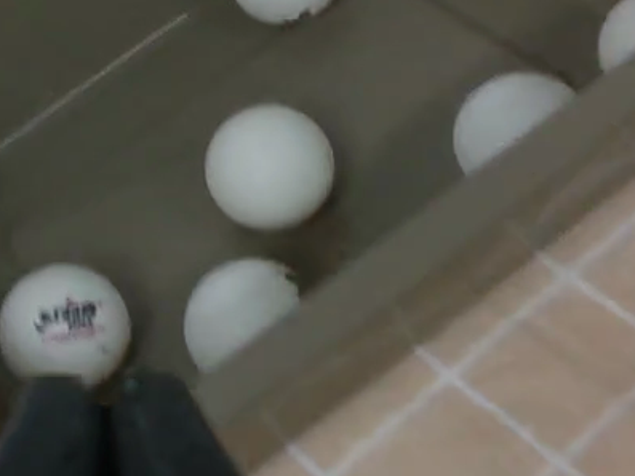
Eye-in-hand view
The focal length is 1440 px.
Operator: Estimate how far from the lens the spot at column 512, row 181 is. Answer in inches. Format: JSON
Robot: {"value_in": 13.9}
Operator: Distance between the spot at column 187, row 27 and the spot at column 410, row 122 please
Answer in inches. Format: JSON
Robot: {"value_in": 3.8}
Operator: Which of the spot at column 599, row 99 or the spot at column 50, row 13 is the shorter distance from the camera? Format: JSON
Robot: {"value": "spot at column 599, row 99"}
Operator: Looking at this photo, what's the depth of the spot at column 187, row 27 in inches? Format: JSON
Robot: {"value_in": 20.7}
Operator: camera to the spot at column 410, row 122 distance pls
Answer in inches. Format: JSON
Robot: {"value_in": 19.0}
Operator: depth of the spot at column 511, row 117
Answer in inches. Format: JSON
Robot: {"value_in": 17.1}
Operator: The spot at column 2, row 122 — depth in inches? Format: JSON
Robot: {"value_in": 19.8}
